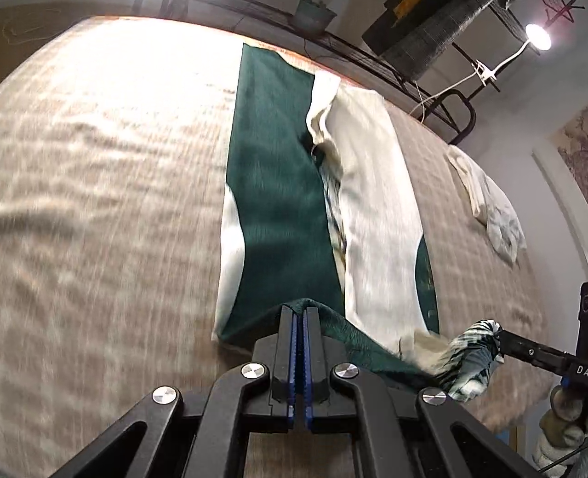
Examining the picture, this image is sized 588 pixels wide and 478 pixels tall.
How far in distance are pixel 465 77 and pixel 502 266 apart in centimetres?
150.1

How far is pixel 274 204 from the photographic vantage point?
25.2 cm

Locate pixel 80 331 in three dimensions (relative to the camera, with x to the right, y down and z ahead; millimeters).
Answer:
(-140, 59, 139)

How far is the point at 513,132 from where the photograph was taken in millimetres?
1146

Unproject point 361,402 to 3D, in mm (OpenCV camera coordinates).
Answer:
(18, 45, 67)

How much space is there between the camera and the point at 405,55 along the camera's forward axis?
0.746 m

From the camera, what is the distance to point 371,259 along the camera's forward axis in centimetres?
27.6

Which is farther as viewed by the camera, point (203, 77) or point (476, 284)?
point (476, 284)

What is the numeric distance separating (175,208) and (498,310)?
1.586ft

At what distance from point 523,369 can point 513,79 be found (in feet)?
5.630

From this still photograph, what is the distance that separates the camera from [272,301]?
8.18 inches

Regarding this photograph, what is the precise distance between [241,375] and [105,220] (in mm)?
172

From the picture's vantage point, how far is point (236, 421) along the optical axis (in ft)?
0.200

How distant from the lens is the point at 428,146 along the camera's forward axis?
1.736 feet

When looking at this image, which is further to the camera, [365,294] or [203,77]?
[203,77]

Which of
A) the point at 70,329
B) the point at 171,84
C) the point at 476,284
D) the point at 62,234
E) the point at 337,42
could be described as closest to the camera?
the point at 70,329

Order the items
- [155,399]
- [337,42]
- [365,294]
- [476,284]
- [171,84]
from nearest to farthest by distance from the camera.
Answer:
1. [155,399]
2. [365,294]
3. [171,84]
4. [476,284]
5. [337,42]

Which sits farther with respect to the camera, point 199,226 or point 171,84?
point 171,84

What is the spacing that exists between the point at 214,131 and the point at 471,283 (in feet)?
1.307

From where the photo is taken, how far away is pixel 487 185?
0.555 meters

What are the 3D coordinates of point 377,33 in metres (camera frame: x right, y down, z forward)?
(0.337, -0.843, 0.898)

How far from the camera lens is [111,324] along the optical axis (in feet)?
0.497

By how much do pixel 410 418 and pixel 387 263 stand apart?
0.232m
